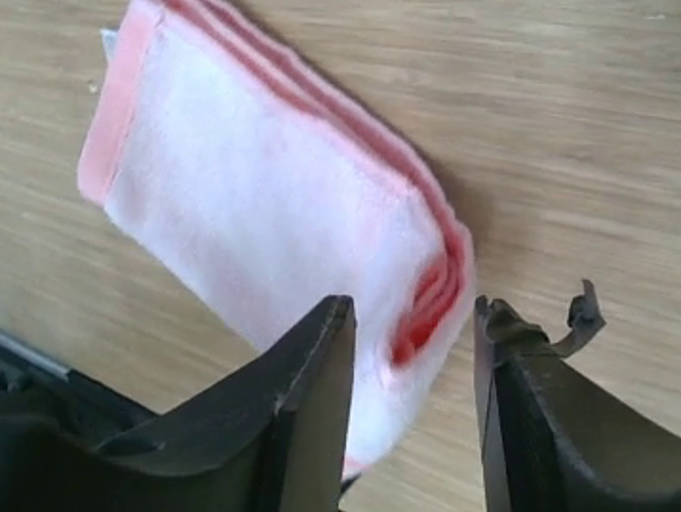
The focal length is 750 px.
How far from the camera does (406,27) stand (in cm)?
23.9

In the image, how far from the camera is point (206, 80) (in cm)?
28.7

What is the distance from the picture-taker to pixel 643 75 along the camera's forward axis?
0.195m

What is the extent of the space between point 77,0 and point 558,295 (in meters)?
0.256

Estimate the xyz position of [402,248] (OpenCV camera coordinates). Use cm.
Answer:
(2.2, -0.3, 25.7)

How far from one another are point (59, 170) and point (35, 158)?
24 millimetres

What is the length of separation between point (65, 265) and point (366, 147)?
0.933 feet

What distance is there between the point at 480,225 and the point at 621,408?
17.2 cm

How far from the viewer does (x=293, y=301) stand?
308 mm

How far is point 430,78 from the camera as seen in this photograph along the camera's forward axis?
242mm

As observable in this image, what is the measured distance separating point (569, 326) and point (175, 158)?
17.3 centimetres

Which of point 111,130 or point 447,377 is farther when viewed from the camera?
point 111,130

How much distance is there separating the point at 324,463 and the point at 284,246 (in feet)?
0.652

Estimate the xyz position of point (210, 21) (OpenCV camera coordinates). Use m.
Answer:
(-0.048, -0.087, 0.280)

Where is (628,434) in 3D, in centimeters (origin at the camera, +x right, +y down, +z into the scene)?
(3.1, 1.9, 7.8)

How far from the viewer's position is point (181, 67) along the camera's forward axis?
0.956 feet

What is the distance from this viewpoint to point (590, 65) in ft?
0.670

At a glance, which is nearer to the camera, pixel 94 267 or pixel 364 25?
pixel 364 25

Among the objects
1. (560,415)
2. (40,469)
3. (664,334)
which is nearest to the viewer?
(40,469)

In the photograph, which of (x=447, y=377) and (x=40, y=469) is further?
(x=447, y=377)

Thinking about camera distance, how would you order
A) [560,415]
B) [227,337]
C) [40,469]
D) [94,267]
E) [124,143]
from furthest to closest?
[94,267] > [227,337] > [124,143] > [560,415] > [40,469]

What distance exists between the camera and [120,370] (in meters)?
0.494

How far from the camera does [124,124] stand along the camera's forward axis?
322 mm
